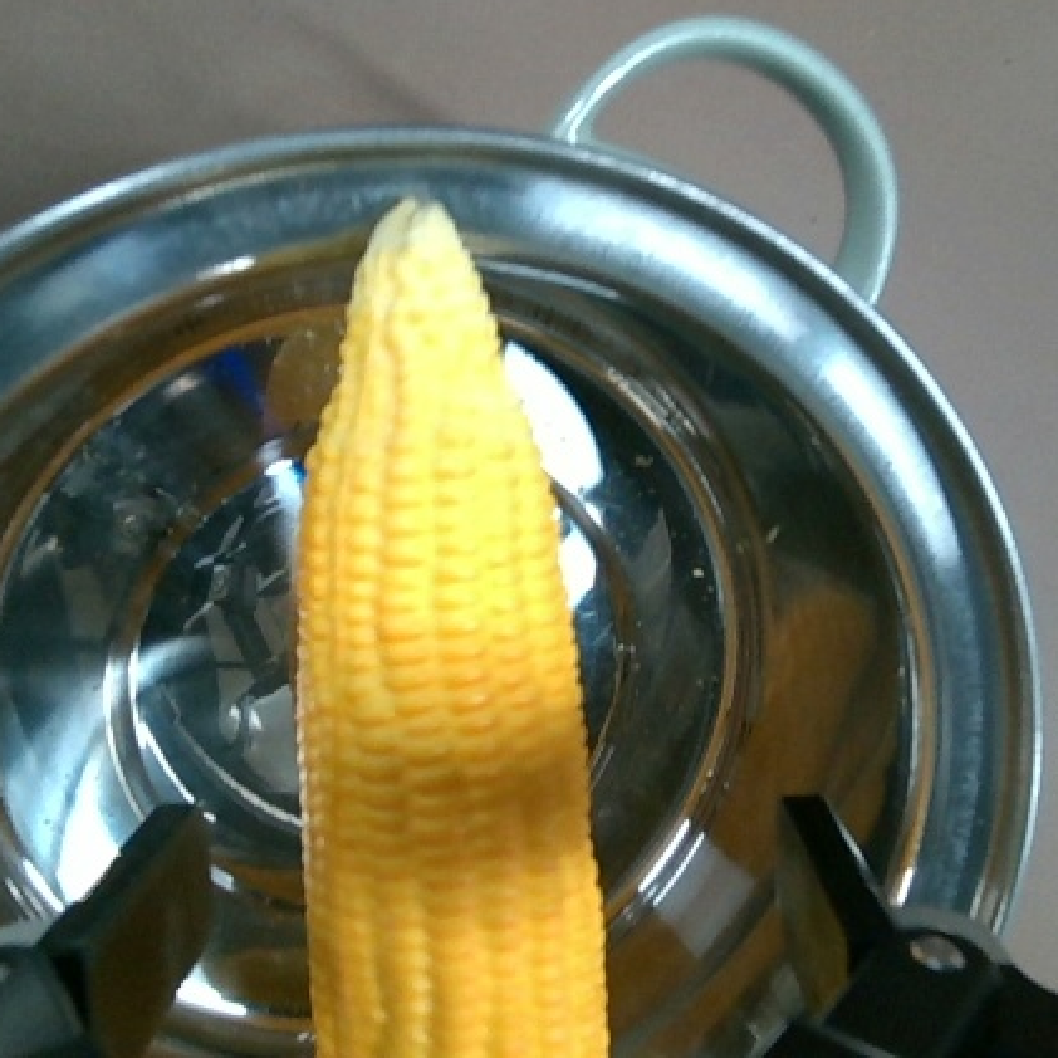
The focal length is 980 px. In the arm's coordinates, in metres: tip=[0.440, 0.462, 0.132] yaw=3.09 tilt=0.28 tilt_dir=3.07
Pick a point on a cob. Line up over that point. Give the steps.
Cob: at (496, 860)
Spot straight below the gripper: (497, 812)
Error right in the image ≈ -0.003 m
Error up in the image ≈ 0.000 m
Image right, in the arm's axes = (cos(yaw), sin(yaw)) = (cos(3.09), sin(3.09)) = (-0.999, 0.052)
Image up, in the arm's axes = (-sin(yaw), cos(yaw)) = (-0.052, -0.999)
Move = error right · image right + error up · image up = -0.003 · (-0.999, 0.052) + 0.000 · (-0.052, -0.999) = (0.003, 0.000) m
New position = tip + move = (0.440, 0.462) + (0.003, 0.000) = (0.443, 0.462) m
Length of the move = √(0.003² + 0.000²) = 0.003 m
Already lined up (within 0.02 m)? 0.003 < 0.02, so yes
